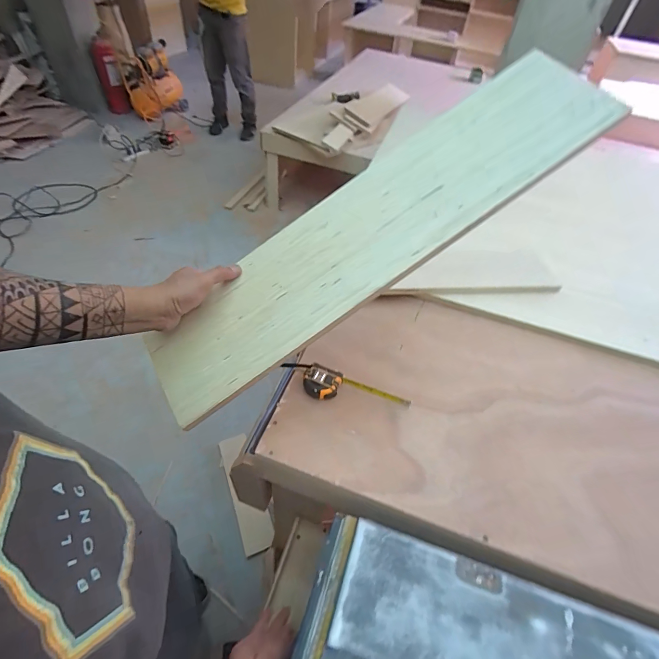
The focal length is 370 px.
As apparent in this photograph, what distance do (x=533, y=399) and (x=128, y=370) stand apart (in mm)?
1492

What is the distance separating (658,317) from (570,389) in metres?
0.39

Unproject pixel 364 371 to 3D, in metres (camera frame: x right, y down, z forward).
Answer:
(0.070, 0.082, 0.728)

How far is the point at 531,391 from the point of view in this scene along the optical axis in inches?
28.81

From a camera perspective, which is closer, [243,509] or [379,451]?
[379,451]

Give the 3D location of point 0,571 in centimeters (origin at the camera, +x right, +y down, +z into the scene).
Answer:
(-17.9, 13.2, 20.1)

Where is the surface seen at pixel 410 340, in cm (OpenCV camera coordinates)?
(17.0, 2.4, 77.4)

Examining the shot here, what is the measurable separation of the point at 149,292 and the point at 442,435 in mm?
524

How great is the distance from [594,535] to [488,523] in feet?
0.53

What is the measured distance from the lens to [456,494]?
0.60 m

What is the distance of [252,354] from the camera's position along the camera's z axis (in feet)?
1.71

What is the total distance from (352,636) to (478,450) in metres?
0.34

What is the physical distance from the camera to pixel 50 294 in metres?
0.42

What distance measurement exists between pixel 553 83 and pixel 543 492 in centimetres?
62.9

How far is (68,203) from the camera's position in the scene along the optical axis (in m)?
2.31

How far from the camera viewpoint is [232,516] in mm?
1291

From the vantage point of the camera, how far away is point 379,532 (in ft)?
1.79

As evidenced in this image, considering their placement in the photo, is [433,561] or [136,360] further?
[136,360]

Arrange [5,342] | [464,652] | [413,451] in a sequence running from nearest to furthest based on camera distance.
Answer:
[5,342]
[464,652]
[413,451]

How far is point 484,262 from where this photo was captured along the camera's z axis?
909 mm

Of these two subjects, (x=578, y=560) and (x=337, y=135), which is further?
(x=337, y=135)

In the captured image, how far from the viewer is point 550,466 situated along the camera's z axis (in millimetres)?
639

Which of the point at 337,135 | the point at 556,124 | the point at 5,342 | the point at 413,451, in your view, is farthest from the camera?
the point at 337,135
